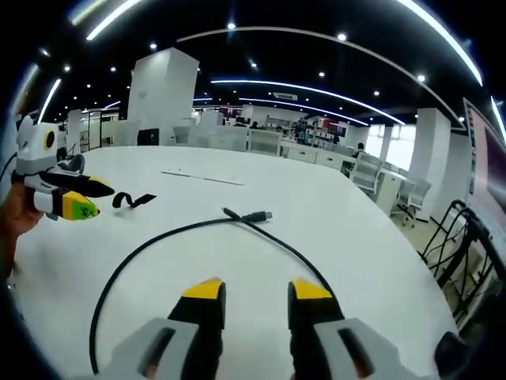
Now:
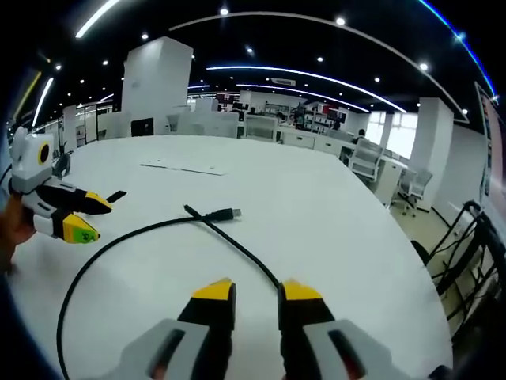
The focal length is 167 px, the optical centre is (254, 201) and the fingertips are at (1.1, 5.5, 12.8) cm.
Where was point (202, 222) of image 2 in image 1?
[241, 222]
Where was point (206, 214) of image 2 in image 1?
[243, 216]
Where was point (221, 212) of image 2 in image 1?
[256, 214]
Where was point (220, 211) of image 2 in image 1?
[255, 213]
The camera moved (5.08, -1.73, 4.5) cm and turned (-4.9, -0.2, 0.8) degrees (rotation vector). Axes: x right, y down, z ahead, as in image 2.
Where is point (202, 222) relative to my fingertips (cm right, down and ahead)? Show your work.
Match in image 1: (241, 222)
Lens distortion: small
With the camera's turn undone = (241, 222) rotated by (4.9, 0.2, -0.8) degrees = (242, 208)
Parallax in x = 242 - 202 = 40 px
Pixels from centre = 242 - 254 = -12 px
Depth = (focal length * move right - pixels from centre * move ahead) / parallax = (167 * 5.08 - (-12) * 4.5) / 40 = (848.36 - (-54)) / 40 = 902.36 / 40 = 22.6 cm
Right of the camera ≈ -7.3 cm
Down from the camera ≈ 2.9 cm
From the fingertips = (right, down, depth) - fingertips = (-7.3, 2.9, 22.6) - (1.1, 5.5, 12.8) = (-8.4, -2.6, 9.8) cm
Would the fingertips close on that exact spot? no
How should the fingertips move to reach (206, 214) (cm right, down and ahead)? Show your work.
Match in image 1: (243, 216)
Lens distortion: small
With the camera's turn undone = (243, 216) rotated by (4.9, 0.2, -0.8) degrees = (244, 202)
Parallax in x = 244 - 206 = 38 px
Pixels from centre = 244 - 254 = -10 px
Depth = (focal length * move right - pixels from centre * move ahead) / parallax = (167 * 5.08 - (-10) * 4.5) / 38 = (848.36 - (-45)) / 38 = 893.36 / 38 = 23.5 cm
Right of the camera ≈ -6.9 cm
Down from the camera ≈ 1.9 cm
From the fingertips = (right, down, depth) - fingertips = (-6.9, 1.9, 23.5) - (1.1, 5.5, 12.8) = (-8.0, -3.6, 10.7) cm
Would the fingertips close on that exact spot? no
